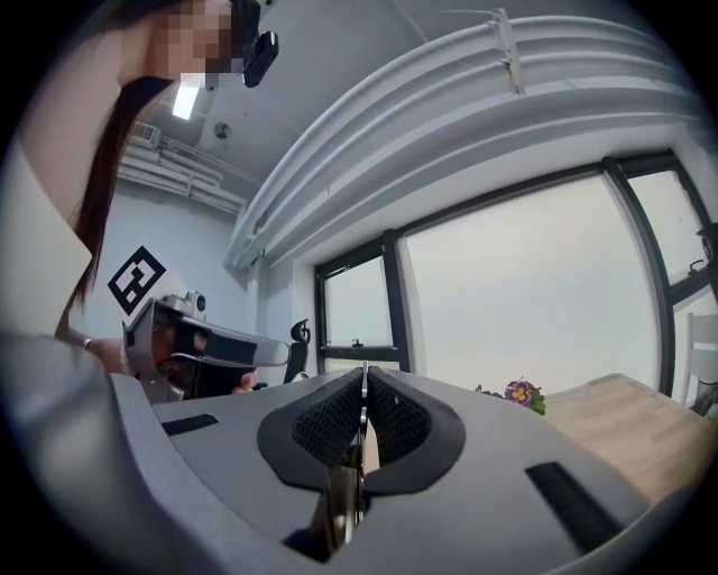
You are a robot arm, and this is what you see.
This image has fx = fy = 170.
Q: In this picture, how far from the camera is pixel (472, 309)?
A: 0.90 m
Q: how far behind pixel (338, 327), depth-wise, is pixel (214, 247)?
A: 0.26 m
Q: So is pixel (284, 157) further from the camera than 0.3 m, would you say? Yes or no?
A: yes
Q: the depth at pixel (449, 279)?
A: 1.01 m
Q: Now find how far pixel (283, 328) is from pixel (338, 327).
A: 0.57 m
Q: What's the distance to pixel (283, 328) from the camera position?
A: 1.56 m
